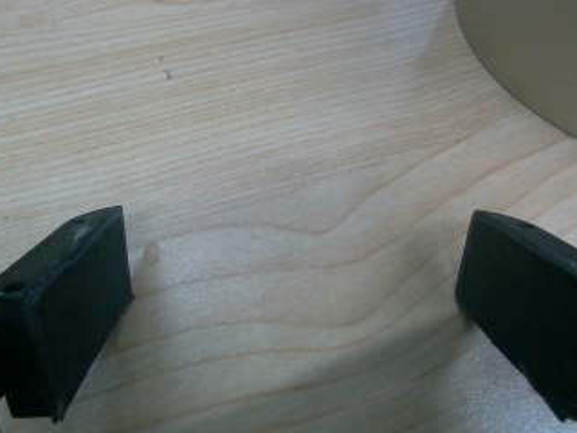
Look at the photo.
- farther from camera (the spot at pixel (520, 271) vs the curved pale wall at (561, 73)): curved pale wall at (561, 73)
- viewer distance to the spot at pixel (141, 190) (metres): 0.11
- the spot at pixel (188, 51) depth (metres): 0.14
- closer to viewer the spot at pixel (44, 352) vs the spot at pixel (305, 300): spot at pixel (44, 352)
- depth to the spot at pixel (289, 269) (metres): 0.10
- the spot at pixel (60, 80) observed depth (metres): 0.13
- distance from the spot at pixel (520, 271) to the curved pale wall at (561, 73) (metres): 0.08
